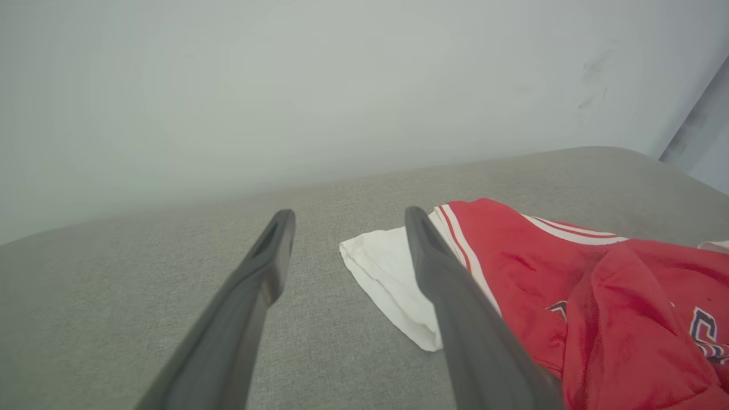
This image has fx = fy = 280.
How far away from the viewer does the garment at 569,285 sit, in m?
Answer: 0.230 m
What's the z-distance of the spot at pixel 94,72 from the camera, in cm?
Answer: 38.8 cm
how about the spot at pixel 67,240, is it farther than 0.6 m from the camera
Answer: no
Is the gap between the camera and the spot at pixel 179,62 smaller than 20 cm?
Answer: no
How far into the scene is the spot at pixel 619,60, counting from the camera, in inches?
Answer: 24.7 in
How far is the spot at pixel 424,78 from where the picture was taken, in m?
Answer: 0.529 m
